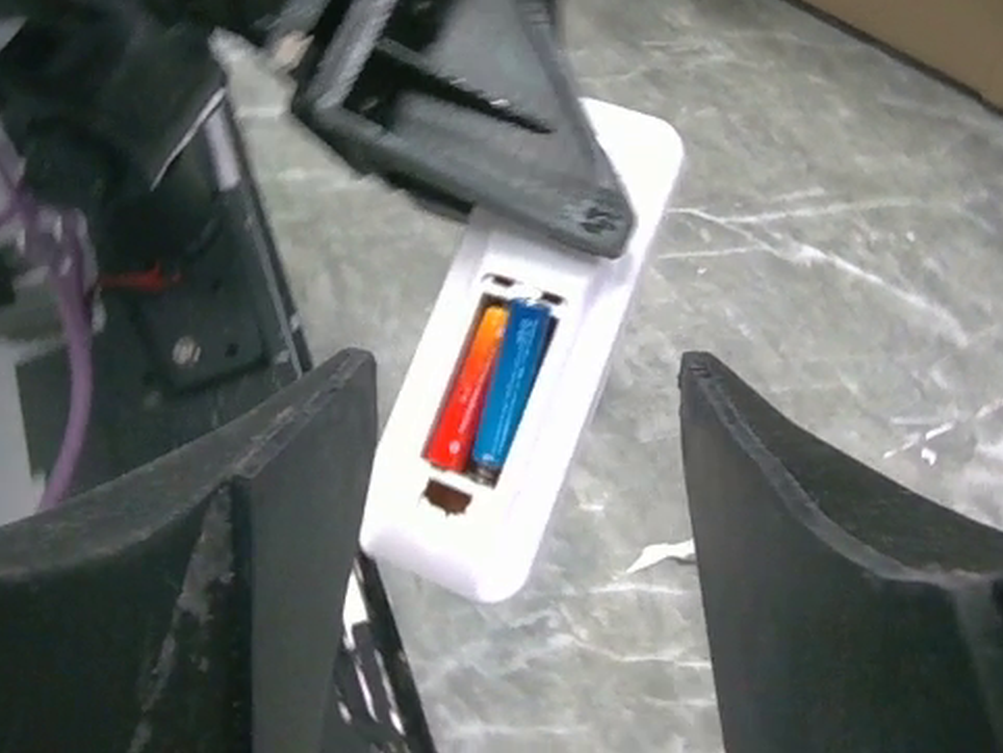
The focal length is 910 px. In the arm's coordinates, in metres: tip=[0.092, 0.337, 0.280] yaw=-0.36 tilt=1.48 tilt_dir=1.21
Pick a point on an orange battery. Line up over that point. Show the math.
Orange battery: pixel (452, 439)
Spot straight below the gripper: (528, 533)
Error right in the image ~ -0.019 m
Error up in the image ~ 0.020 m
Image right, in the arm's axes = (cos(yaw), sin(yaw)) = (cos(-0.36), sin(-0.36)) = (0.936, -0.352)
Image up, in the arm's axes = (-sin(yaw), cos(yaw)) = (0.352, 0.936)
Move = error right * image right + error up * image up = -0.019 * (0.936, -0.352) + 0.020 * (0.352, 0.936) = (-0.011, 0.025) m
Target = tip + move = (0.092, 0.337) + (-0.011, 0.025) = (0.081, 0.362) m
Distance to move = sqrt((-0.011)**2 + 0.025**2) = 0.027 m
Lined up to begin with (within 0.02 m)? 0.027 >= 0.02, so no
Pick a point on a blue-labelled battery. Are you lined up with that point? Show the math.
Blue-labelled battery: pixel (531, 319)
Spot straight below the gripper: (528, 533)
Error right in the image ~ 0.000 m
Error up in the image ~ 0.047 m
Image right, in the arm's axes = (cos(yaw), sin(yaw)) = (cos(-0.36), sin(-0.36)) = (0.936, -0.352)
Image up, in the arm's axes = (-sin(yaw), cos(yaw)) = (0.352, 0.936)
Move = error right * image right + error up * image up = 0.000 * (0.936, -0.352) + 0.047 * (0.352, 0.936) = (0.017, 0.044) m
Target = tip + move = (0.092, 0.337) + (0.017, 0.044) = (0.109, 0.381) m
Distance to move = sqrt(0.017**2 + 0.044**2) = 0.047 m
Lined up (within 0.02 m)? 0.047 >= 0.02, so no
